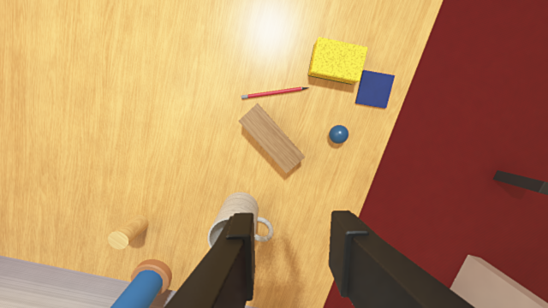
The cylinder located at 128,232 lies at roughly 16 in from the camera.
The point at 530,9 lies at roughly 42 in from the camera.
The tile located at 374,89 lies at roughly 16 in from the camera.
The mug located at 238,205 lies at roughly 15 in from the camera.
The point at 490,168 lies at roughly 50 in from the camera.
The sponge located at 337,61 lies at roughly 14 in from the camera.
